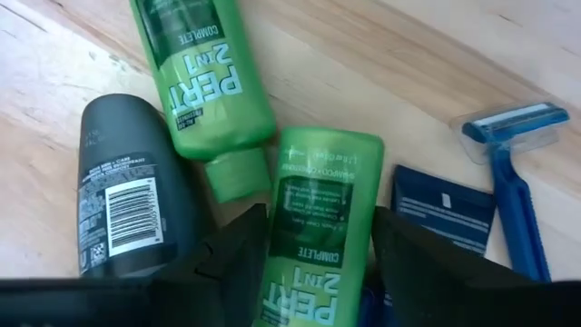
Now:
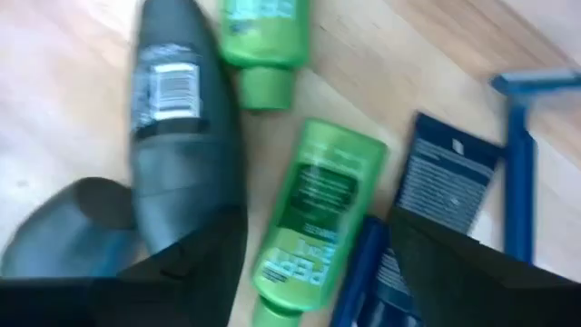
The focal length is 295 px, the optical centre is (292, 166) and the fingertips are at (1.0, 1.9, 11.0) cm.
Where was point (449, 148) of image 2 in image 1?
[436, 203]
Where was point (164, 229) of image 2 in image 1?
out of view
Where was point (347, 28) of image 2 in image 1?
[300, 93]
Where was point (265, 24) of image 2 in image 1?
[214, 108]
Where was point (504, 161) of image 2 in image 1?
[497, 208]
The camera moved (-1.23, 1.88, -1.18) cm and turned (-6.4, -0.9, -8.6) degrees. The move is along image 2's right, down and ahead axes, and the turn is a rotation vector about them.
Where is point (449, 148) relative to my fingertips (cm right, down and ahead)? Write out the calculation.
Same point in image 1: (436, 203)
Lens distortion: small
Without the rotation = (436, 203) rotated by (6.4, 0.9, 8.6) degrees = (435, 191)
Shift in y = 191 - 148 = 43 px
Pixels from centre = 191 - 166 = 25 px
Depth = (focal length * move down - pixels from centre * move ahead) / shift = (295 * 1.88 - 25 * (-1.18)) / 43 = (554.6 - (-29.5)) / 43 = 584.1 / 43 = 13.6 cm
Right of the camera = (x - centre x) * depth / focal length = (449 - 292) * 13.6 / 295 = 7.2 cm
Down from the camera = (y - centre y) * depth / focal length = (148 - 166) * 13.6 / 295 = -0.8 cm
Offset = (right, down, depth) - fingertips = (7.2, -0.8, 13.6) - (1.0, 1.9, 11.0) = (6.2, -2.7, 2.6) cm
Would the fingertips close on that exact spot? no
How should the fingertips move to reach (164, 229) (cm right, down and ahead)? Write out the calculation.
Same point in image 1: out of view, so can't triangulate
Depth by eye ≈ 10.3 cm
Right of the camera = (x - centre x) * depth / focal length = (164 - 292) * 10.3 / 295 = -4.5 cm
Down from the camera = (y - centre y) * depth / focal length = (229 - 166) * 10.3 / 295 = 2.2 cm
Offset = (right, down, depth) - fingertips = (-4.5, 2.2, 10.3) - (1.0, 1.9, 11.0) = (-5.5, 0.3, -0.7) cm
Would the fingertips close on that exact spot? no
